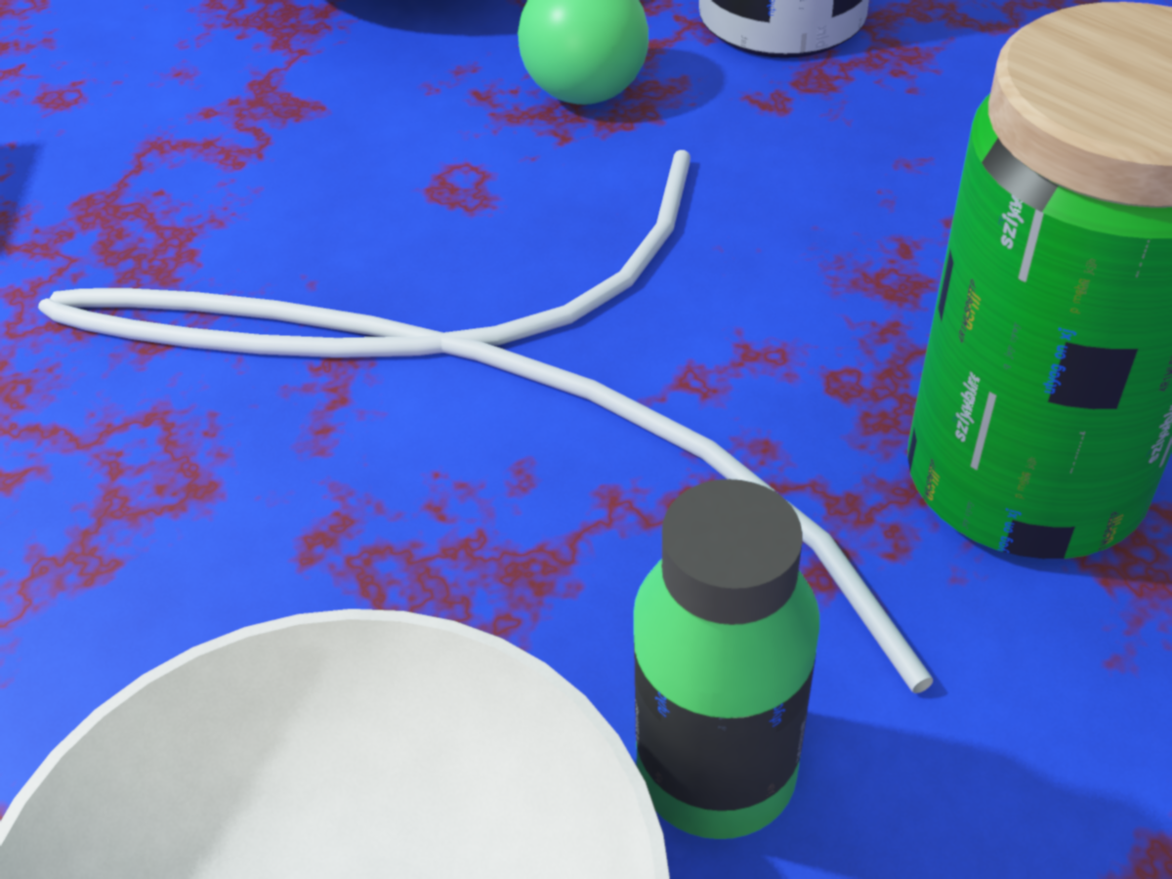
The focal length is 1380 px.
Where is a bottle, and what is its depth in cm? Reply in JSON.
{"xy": [724, 660], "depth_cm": 29.9}
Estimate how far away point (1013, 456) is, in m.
0.377
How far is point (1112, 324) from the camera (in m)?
0.335
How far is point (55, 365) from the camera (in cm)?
48.1
